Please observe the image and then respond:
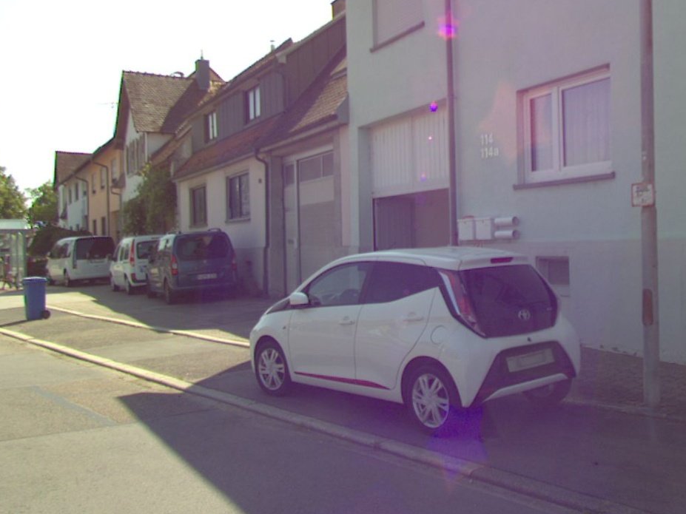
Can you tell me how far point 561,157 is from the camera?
31.5 feet

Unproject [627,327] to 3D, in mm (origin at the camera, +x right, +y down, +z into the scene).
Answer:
(3352, 808, 8463)

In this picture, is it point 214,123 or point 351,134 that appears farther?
point 214,123

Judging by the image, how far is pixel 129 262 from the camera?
23.4 metres

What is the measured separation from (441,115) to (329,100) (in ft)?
10.5

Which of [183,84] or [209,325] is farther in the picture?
[183,84]

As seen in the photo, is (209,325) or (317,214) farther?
(317,214)

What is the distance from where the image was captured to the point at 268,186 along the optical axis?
19.2 metres

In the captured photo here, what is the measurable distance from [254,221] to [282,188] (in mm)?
1647

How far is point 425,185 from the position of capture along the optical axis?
15.6 metres

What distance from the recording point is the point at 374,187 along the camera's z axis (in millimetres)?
14642

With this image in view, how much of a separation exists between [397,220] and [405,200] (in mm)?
474

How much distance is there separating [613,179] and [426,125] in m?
4.76

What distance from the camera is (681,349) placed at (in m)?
7.56

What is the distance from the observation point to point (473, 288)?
18.9 ft

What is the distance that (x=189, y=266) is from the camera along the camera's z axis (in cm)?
1894

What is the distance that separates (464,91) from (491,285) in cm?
619

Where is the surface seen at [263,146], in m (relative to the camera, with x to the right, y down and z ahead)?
(-2.00, -2.78, 19.25)

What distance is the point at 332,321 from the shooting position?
22.4 ft

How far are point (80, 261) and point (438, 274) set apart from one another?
26.7 meters

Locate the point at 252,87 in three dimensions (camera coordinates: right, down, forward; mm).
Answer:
(-2852, -5306, 23966)

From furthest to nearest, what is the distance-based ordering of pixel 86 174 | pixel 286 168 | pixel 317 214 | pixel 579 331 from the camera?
pixel 86 174, pixel 286 168, pixel 317 214, pixel 579 331

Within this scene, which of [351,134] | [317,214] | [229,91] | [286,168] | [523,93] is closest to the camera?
[523,93]
